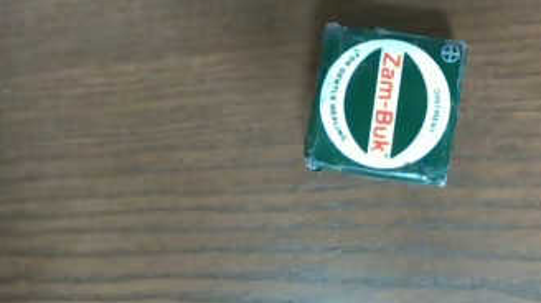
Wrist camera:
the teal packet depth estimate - 9 inches.
